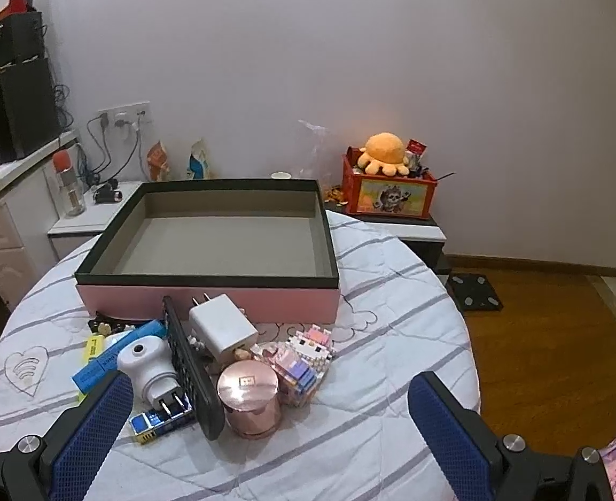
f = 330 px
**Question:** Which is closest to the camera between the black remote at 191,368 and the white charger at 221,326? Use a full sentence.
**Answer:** When the black remote at 191,368 and the white charger at 221,326 are compared by distance to the camera, the closer is the black remote.

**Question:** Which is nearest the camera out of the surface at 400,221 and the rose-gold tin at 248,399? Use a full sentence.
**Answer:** Looking at the surface at 400,221 and the rose-gold tin at 248,399, the camera sits closer to the rose-gold tin at 248,399.

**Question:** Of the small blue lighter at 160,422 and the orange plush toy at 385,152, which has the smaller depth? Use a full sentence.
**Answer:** The small blue lighter at 160,422 and the orange plush toy at 385,152 differ in depth, and the closer of them is the small blue lighter.

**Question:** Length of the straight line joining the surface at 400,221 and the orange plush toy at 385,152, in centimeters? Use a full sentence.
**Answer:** Taking depth into account, the surface at 400,221 and the orange plush toy at 385,152 are 25.5 cm apart.

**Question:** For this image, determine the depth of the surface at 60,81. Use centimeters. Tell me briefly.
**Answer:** The depth of the surface at 60,81 is 97.8 cm.

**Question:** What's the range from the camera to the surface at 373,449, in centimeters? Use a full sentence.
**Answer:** Seen from the camera, the surface at 373,449 lies at a depth of 22.5 cm.

